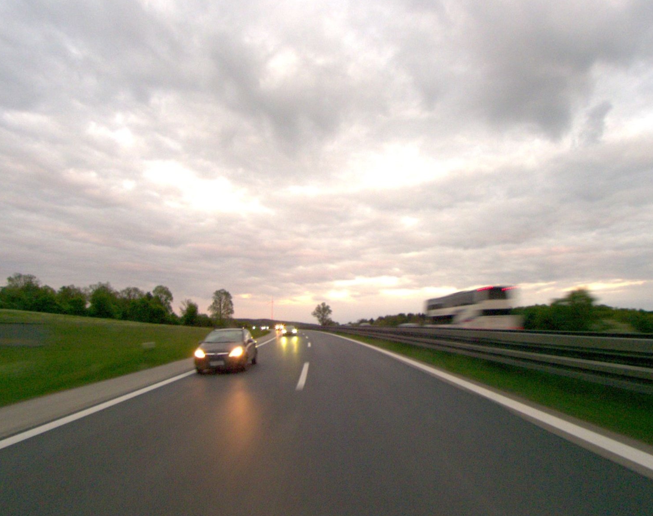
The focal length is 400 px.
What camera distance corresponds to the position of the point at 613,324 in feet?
109

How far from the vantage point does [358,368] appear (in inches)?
536

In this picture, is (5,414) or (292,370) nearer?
(5,414)

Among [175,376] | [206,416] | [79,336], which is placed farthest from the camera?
[79,336]

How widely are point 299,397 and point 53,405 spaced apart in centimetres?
554

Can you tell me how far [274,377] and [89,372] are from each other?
5813mm

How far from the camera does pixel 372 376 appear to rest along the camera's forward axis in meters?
11.7

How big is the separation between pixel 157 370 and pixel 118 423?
9028 millimetres

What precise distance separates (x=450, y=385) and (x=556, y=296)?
1240 inches

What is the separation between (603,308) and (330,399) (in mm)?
35774

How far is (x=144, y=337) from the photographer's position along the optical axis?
137ft

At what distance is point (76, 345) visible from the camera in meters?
28.3

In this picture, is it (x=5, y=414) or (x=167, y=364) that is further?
(x=167, y=364)

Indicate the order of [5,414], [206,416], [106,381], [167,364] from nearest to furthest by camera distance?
[206,416]
[5,414]
[106,381]
[167,364]

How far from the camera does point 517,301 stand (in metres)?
25.5

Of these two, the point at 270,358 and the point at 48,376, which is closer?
the point at 48,376

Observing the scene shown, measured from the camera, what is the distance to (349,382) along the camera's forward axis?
10.6 meters

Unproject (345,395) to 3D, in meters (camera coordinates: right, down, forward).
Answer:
(0.44, 3.11, 8.78)

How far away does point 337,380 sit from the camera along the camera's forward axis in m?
11.1

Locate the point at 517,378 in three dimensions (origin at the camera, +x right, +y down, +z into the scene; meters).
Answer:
(4.62, 2.89, 9.30)

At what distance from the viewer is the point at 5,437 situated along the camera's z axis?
622cm

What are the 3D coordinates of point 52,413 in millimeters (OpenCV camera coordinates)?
(-5558, 3149, 7879)

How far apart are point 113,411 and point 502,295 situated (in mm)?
23680
